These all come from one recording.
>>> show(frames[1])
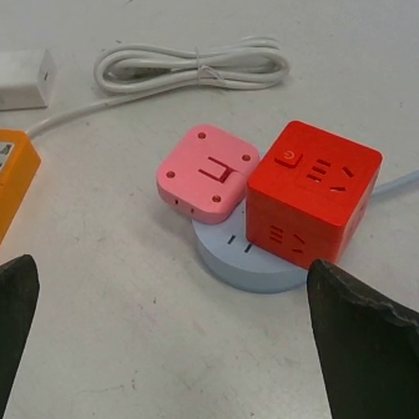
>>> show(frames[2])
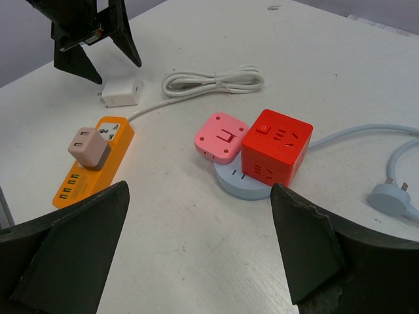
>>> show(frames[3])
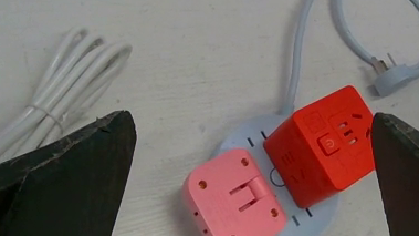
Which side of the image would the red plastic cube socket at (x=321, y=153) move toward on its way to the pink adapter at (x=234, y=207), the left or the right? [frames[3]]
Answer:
Left
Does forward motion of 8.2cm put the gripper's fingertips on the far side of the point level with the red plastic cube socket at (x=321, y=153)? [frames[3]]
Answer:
Yes
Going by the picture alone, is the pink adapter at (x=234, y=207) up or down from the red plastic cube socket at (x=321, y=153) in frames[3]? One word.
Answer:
Down
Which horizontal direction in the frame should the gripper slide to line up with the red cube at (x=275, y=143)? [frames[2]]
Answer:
Right
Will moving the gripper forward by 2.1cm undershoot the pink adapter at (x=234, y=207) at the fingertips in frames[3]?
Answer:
Yes
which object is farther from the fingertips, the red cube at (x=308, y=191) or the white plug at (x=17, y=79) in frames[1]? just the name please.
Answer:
The white plug
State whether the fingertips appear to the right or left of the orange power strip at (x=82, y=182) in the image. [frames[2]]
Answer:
Right
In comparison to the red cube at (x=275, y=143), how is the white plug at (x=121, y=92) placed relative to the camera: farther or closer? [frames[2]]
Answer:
Farther
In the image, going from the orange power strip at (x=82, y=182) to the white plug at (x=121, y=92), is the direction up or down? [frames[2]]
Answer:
Up
